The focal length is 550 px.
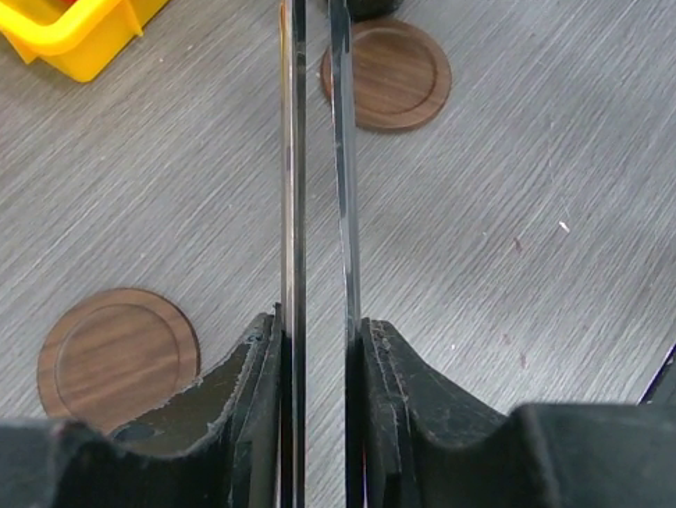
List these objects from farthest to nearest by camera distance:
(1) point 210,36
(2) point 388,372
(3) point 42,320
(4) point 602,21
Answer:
(4) point 602,21, (1) point 210,36, (3) point 42,320, (2) point 388,372

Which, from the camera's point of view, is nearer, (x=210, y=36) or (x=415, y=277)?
(x=415, y=277)

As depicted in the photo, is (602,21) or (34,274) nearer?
(34,274)

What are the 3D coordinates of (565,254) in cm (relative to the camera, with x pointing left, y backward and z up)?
(-14.5, -34.8, 0.0)

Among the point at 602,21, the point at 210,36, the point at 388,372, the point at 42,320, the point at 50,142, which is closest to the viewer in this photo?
the point at 388,372

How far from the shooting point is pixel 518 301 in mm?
336

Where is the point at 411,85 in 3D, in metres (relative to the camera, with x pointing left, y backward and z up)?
(-0.049, -0.373, 0.114)

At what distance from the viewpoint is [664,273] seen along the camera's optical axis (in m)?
0.348

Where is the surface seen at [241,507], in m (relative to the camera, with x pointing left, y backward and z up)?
(0.013, -0.071, -0.034)

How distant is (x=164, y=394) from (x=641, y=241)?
0.311m

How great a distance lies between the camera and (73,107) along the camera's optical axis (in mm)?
360

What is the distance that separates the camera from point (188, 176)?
349 millimetres

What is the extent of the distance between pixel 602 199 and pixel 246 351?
1.052 ft

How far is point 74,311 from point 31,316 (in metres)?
0.028

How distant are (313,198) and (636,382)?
22.6 cm

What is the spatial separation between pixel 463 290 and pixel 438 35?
0.620 feet

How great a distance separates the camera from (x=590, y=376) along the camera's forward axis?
32.4cm

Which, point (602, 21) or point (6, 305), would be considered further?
point (602, 21)

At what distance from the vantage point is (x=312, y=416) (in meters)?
0.307

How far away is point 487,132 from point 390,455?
32.5 centimetres

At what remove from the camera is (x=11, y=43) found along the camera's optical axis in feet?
1.113

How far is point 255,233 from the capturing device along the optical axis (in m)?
0.340

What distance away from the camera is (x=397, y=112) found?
366 mm
